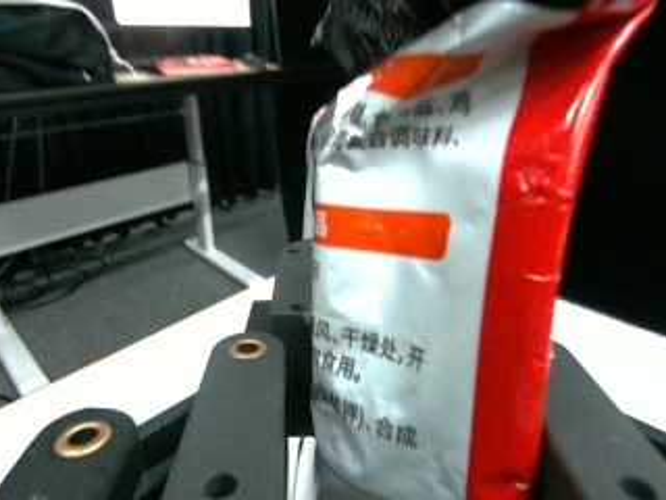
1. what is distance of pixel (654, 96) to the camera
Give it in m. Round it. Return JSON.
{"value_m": 0.97}
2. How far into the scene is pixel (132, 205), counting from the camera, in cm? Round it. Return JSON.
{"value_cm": 158}
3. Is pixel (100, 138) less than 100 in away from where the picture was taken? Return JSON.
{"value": true}
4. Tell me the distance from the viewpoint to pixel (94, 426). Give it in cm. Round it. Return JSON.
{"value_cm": 6}
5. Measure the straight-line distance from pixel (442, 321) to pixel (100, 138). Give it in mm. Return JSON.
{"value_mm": 1796}
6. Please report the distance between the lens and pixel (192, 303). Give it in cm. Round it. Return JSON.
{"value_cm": 153}
